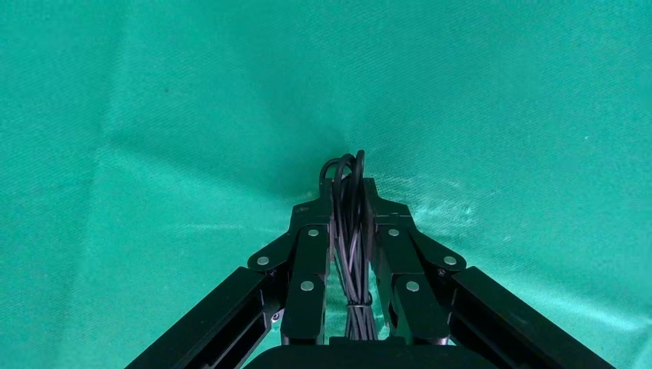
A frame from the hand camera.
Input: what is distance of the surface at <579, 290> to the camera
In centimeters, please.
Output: Roughly 18.4 centimeters
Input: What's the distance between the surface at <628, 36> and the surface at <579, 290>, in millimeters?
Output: Roughly 131 millimeters
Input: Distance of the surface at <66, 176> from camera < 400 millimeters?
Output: Yes
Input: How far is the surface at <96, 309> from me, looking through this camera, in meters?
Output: Roughly 0.172 meters
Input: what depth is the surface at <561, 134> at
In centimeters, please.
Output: Roughly 16.4 centimeters
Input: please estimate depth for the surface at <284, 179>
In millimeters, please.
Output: Roughly 161 millimeters
